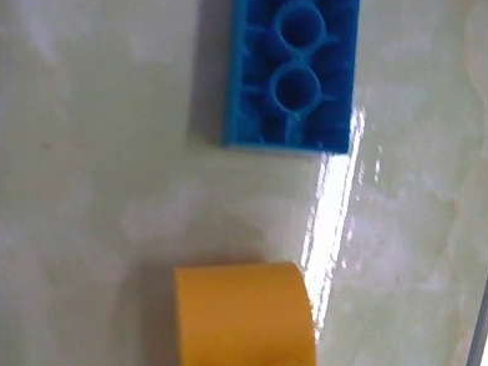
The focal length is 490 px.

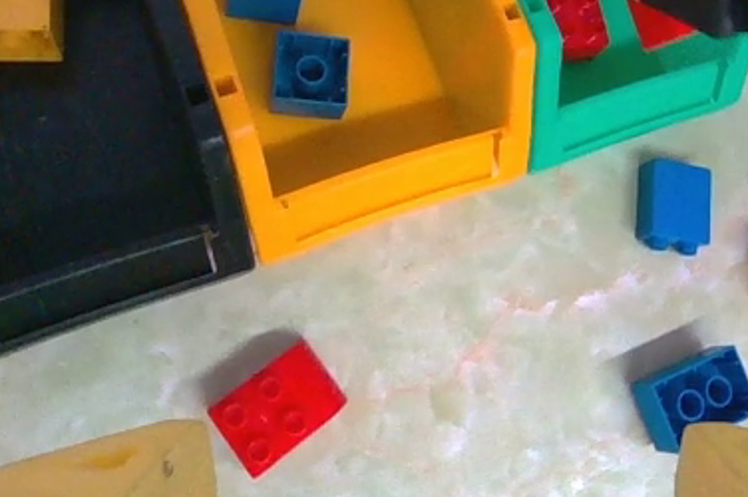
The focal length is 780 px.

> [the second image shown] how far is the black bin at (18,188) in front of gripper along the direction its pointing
195mm
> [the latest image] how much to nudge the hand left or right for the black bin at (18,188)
172mm left
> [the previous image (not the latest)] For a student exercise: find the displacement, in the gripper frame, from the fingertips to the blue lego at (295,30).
11mm right, then 50mm up, then 70mm forward
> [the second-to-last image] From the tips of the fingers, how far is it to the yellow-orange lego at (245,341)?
17mm
